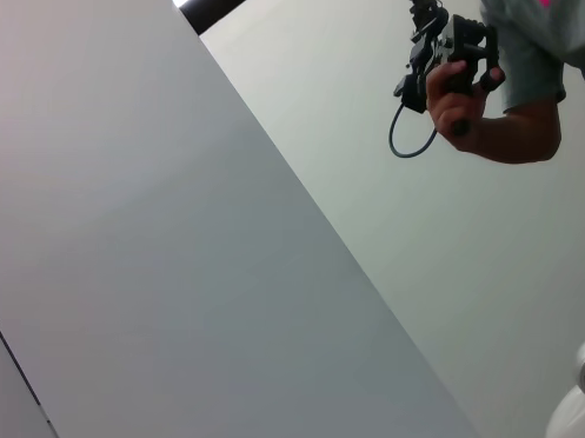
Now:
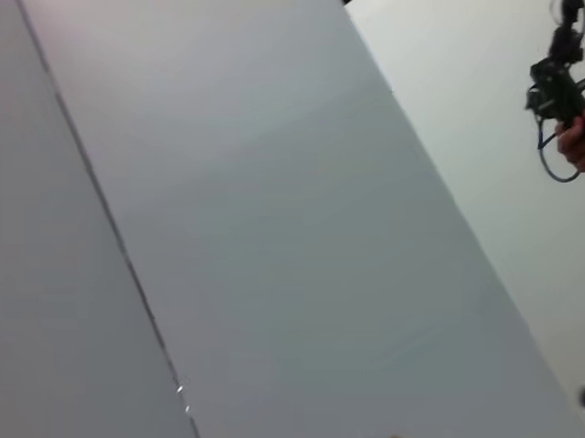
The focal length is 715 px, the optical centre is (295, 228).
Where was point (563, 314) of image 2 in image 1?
[444, 317]
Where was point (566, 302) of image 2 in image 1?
[446, 305]
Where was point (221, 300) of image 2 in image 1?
[113, 369]
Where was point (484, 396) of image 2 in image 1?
[392, 430]
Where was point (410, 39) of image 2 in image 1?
[269, 65]
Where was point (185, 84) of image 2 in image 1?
[47, 144]
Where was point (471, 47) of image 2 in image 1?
[329, 70]
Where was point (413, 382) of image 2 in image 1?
[322, 426]
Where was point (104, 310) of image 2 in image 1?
out of view
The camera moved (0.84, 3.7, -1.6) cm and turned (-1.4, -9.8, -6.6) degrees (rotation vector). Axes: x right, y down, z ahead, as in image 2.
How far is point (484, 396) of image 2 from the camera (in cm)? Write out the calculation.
Same point in image 1: (392, 430)
Lens distortion: small
Without the rotation = (392, 430) rotated by (1.4, 9.8, 6.6) degrees = (495, 435)
Parallax in y = 435 − 396 = 39 px
Pixels from centre = 435 − 228 = 207 px
Depth = (focal length × move down − pixels from centre × move ahead) / parallax = (715 × 3.7 − 207 × (-1.6)) / 39 = (2645.5 − (-331.2)) / 39 = 2976.7 / 39 = 76.3 cm
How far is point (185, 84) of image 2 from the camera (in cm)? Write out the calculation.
Same point in image 1: (47, 144)
Lens distortion: small
Without the rotation = (47, 144) rotated by (1.4, 9.8, 6.6) degrees = (188, 110)
Parallax in y = 110 − 84 = 26 px
Pixels from centre = 110 − 228 = -118 px
Depth = (focal length × move down − pixels from centre × move ahead) / parallax = (715 × 3.7 − (-118) × (-1.6)) / 26 = (2645.5 − 188.8) / 26 = 2456.7 / 26 = 94.5 cm
